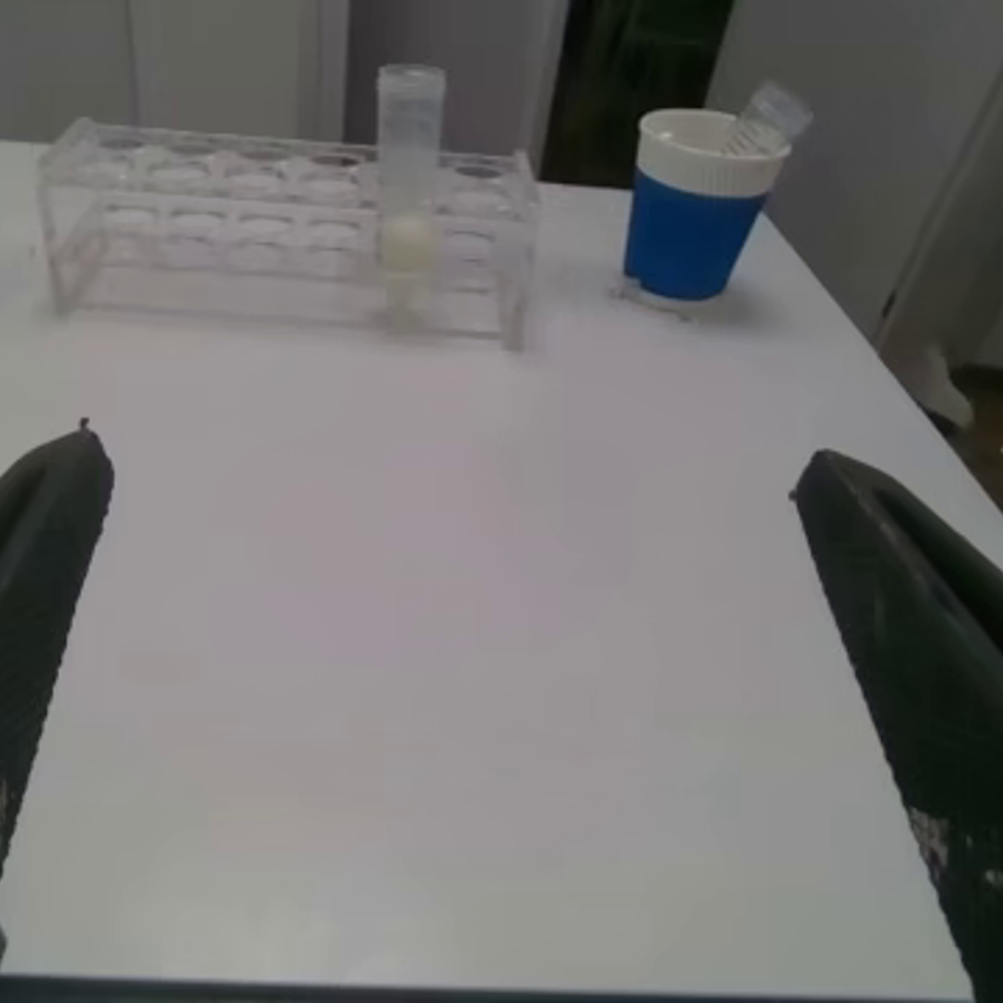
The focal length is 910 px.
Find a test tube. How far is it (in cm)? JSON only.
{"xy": [413, 84], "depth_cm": 40.4}
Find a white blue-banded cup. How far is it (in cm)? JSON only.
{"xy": [703, 185], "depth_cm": 45.4}
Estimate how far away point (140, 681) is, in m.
0.281
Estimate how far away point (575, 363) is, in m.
0.452
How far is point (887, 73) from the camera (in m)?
1.341
